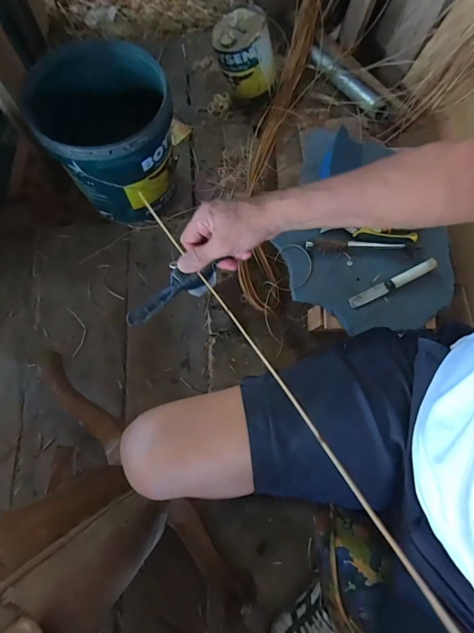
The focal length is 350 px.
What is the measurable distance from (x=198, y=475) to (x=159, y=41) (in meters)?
1.495

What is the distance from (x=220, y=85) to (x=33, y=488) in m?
1.249

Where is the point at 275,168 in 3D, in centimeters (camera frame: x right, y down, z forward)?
(11.4, -44.0, 104.9)

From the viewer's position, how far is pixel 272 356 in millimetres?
862

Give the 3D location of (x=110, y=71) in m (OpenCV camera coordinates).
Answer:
(-0.291, -0.565, 0.812)

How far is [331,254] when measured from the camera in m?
0.736

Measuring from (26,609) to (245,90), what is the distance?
4.074ft

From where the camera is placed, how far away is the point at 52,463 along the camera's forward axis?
2.605 ft

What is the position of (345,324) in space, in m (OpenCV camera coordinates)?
(0.223, 0.015, 0.726)

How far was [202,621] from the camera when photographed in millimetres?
735

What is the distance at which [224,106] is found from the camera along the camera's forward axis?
3.718 feet

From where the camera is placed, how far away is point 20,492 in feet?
2.506

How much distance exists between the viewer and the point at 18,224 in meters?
0.937

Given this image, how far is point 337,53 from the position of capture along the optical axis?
1117 mm

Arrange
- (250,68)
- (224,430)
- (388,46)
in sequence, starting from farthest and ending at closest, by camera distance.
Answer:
1. (388,46)
2. (250,68)
3. (224,430)

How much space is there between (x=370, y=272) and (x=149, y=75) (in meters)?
0.666

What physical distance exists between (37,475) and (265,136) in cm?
105.0

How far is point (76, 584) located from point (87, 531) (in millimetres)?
49

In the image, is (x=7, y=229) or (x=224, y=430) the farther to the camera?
(x=7, y=229)

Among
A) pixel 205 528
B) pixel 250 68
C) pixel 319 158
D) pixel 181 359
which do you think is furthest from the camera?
pixel 250 68

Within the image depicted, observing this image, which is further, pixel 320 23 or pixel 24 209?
pixel 320 23

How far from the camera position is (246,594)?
647 mm
